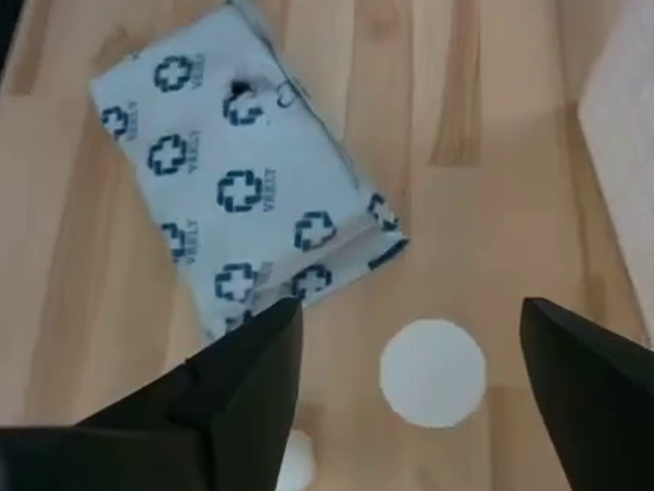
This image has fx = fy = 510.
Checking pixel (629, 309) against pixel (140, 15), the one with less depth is pixel (629, 309).
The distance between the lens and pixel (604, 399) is 2.9 inches.
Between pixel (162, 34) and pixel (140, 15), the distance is 1.0 inches.
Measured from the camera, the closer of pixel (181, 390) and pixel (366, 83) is pixel (181, 390).
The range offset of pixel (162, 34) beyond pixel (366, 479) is 3.9 inches.
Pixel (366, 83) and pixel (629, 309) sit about 8.4 inches from each other.
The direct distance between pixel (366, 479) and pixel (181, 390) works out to 9.0 inches.
